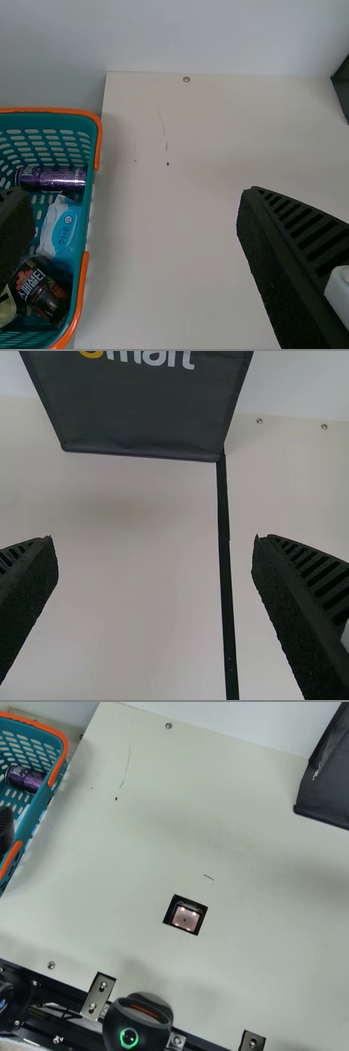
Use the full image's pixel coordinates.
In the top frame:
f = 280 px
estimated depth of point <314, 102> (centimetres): 59
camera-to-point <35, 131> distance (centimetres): 52
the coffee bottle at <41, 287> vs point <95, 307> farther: coffee bottle at <41, 287>
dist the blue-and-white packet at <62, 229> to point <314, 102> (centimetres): 56
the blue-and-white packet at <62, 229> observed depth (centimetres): 54
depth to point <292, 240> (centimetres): 8
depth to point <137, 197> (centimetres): 47
